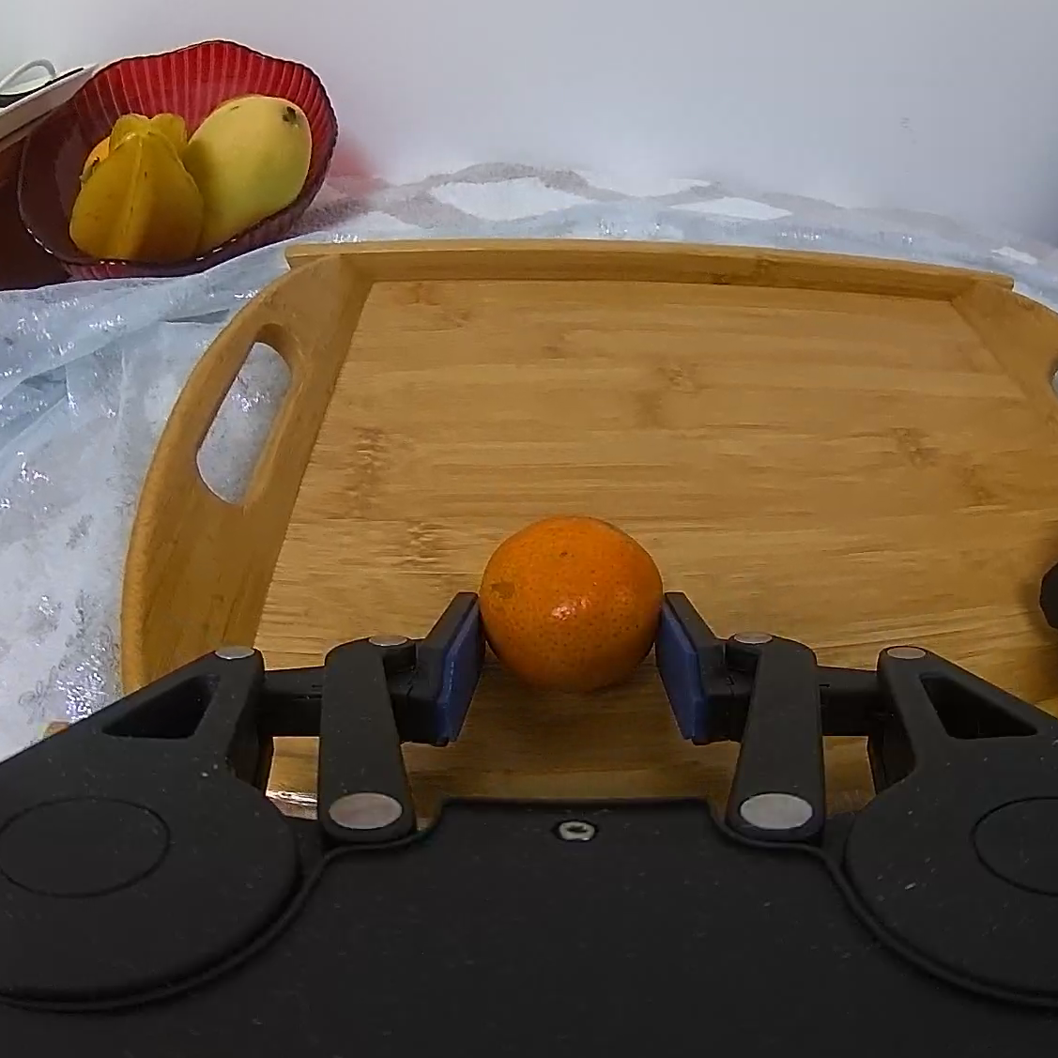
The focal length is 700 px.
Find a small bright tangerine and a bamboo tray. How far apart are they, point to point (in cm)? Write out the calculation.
Small bright tangerine: pixel (572, 601), depth ≈ 13.3 cm
Bamboo tray: pixel (673, 410), depth ≈ 25.2 cm
Difference across the image ≈ 5.5 cm
Depth difference = 25.2 − 13.3 = 11.9 cm
Straight-line distance = √(difference across the image² + depth difference²) = √(5.5² + 11.9²) = 13.1 cm
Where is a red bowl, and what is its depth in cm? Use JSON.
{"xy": [110, 100], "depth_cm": 37.5}
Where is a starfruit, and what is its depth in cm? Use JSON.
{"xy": [138, 199], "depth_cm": 29.9}
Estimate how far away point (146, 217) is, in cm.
30.9
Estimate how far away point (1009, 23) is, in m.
0.456
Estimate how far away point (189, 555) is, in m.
0.165
